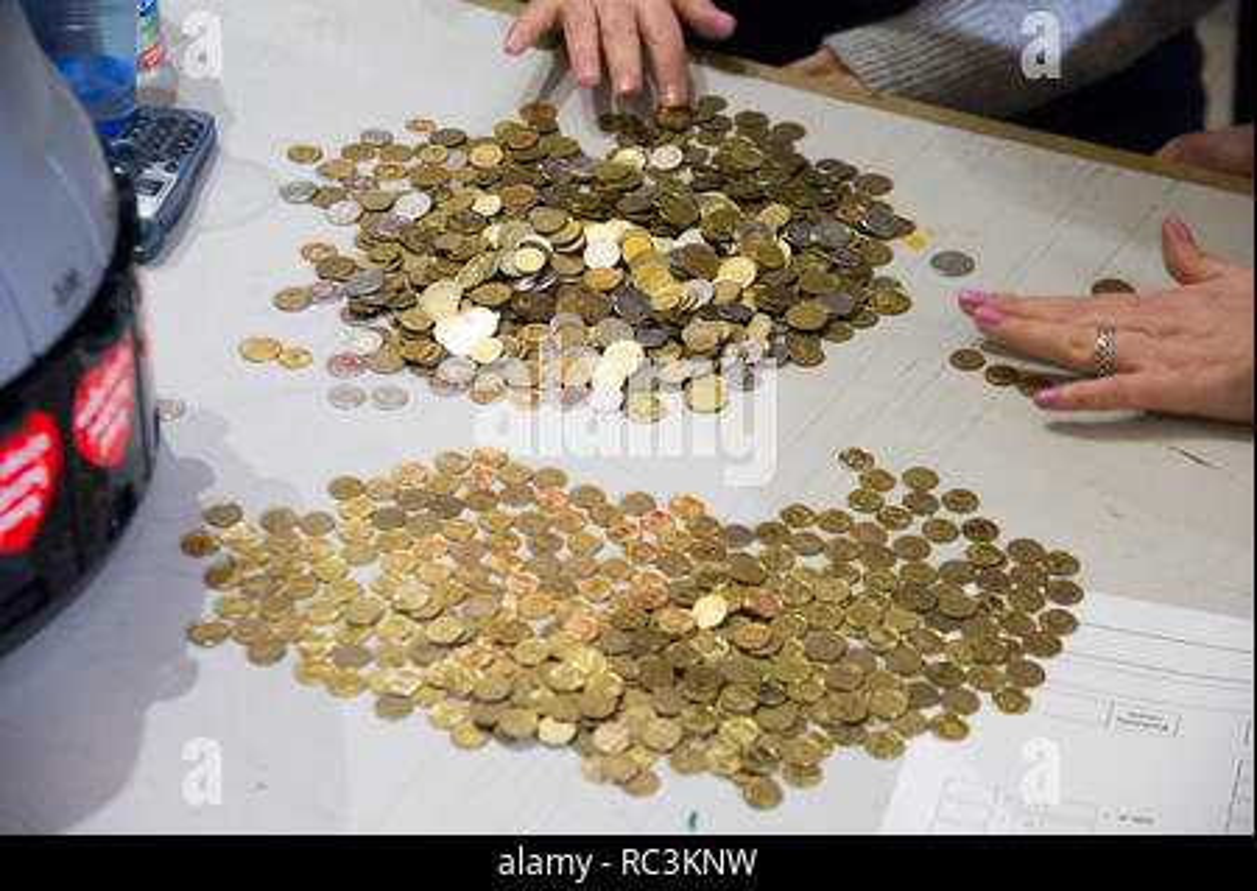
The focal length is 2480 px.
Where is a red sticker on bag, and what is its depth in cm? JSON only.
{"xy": [107, 409], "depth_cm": 111.6}
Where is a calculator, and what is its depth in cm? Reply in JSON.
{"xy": [163, 166], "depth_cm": 141.5}
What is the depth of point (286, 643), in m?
1.167
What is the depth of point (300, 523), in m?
1.220
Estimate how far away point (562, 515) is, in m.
1.232
